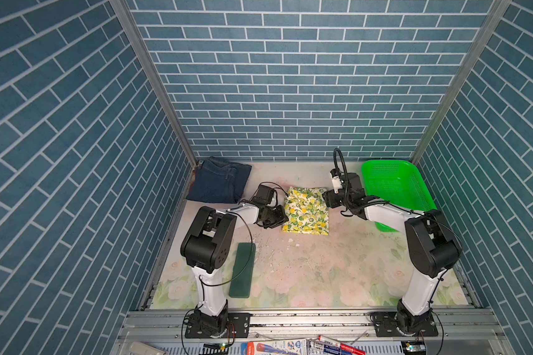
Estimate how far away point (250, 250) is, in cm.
89.3
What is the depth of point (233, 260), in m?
0.886
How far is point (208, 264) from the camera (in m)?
0.513
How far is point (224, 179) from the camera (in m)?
1.071
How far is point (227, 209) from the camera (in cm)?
59.1
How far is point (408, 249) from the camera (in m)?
0.548
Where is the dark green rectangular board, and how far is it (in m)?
(241, 286), 0.811 m
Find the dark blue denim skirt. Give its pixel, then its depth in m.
(217, 179), 1.076 m
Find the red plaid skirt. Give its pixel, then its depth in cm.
(194, 172), 112.3 cm
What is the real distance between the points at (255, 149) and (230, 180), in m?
0.252
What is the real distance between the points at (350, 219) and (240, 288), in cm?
52.9
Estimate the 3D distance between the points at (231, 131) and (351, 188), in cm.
67.9
